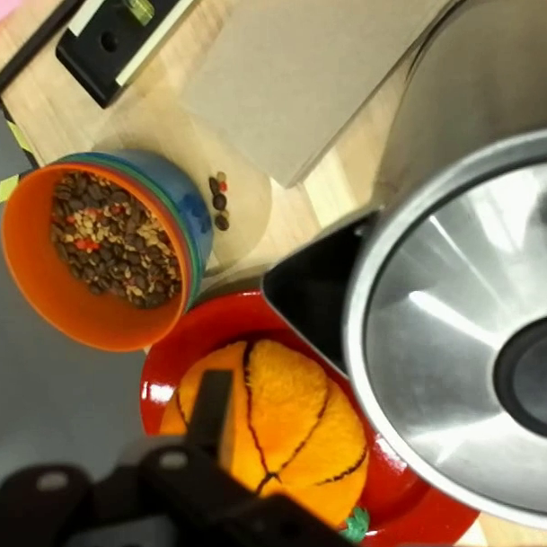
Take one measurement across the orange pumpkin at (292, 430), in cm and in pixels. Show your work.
Real size: about 13.1 cm
Endpoints: (187, 371), (366, 473)
Apparent size = sqrt((366 - 187)^2 + (473 - 371)^2) = 206 px
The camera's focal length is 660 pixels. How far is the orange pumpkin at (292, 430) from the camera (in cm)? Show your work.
Distance = focal length * real size / apparent size = 660 * 13.1 / 206 = 42.0 cm
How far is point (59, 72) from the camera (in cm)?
40.6
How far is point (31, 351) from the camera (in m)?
2.016
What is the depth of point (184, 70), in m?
0.382
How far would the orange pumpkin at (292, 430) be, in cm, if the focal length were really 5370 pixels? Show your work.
Distance = focal length * real size / apparent size = 5370 * 13.1 / 206 = 341.5 cm
